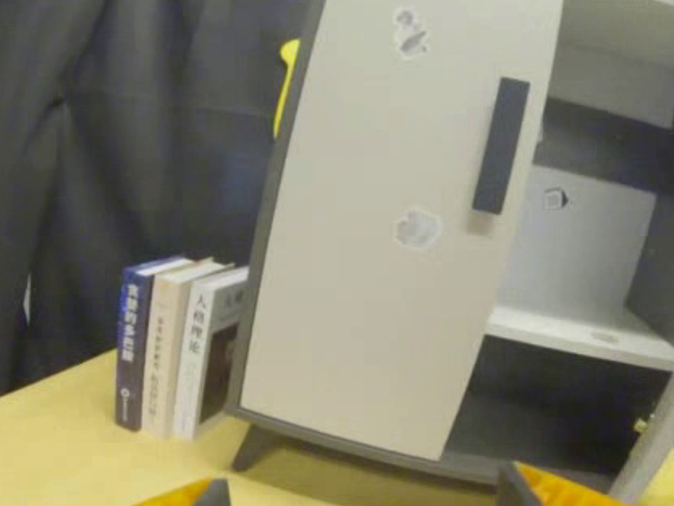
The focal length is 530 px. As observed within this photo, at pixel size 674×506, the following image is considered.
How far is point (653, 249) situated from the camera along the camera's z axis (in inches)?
27.72

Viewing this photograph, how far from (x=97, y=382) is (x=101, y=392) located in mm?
36

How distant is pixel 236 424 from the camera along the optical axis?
0.812 meters

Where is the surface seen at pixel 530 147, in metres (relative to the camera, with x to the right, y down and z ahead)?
(0.195, -0.119, 0.483)

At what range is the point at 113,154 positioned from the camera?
1.050 metres

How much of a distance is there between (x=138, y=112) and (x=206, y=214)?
0.984 feet

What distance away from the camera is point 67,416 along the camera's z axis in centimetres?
70.3

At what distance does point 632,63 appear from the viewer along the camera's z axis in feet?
2.274

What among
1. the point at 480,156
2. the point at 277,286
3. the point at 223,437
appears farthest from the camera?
the point at 223,437

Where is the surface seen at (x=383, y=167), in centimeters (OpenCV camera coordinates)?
(4.9, -10.2, 53.1)

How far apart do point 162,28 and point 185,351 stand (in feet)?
2.674

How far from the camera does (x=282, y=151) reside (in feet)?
1.818

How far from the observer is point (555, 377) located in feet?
2.758

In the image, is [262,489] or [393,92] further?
[262,489]

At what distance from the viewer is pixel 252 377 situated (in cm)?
62.7

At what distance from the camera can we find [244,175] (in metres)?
1.061

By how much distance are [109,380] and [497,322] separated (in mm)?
682

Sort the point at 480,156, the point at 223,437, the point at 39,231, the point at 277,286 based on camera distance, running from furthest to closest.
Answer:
the point at 39,231, the point at 223,437, the point at 277,286, the point at 480,156

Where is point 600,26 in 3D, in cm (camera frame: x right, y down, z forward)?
(36.4, -35.4, 58.4)

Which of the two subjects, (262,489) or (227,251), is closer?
(262,489)

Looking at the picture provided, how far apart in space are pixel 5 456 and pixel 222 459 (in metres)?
0.323

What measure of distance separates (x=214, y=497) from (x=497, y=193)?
416 millimetres

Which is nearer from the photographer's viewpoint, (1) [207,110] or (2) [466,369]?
(2) [466,369]
